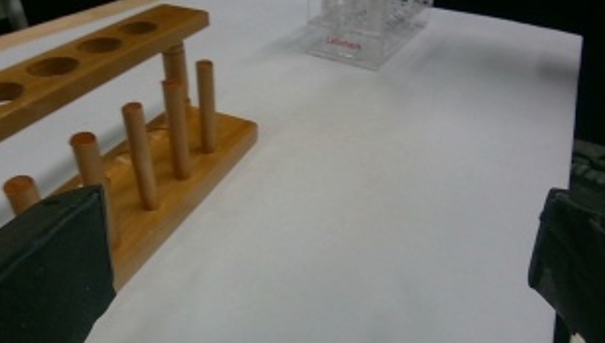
Range to pixel column 477, row 131 in centimeters? -> 33.4 centimeters.
Camera-to-pixel column 148, row 280 range in centimeters? -> 20.0 centimeters.
I need the actual distance from pixel column 148, row 280 to pixel column 477, row 131, not the on-screen one. Give it in centimeters. -> 26.1 centimeters.
What's the depth of pixel column 188, row 168 in this frame in centimeters? -> 23.8 centimeters.
Depth of pixel column 507, row 219 minus depth of pixel column 22, row 318 in centimeters? -> 19.5 centimeters.
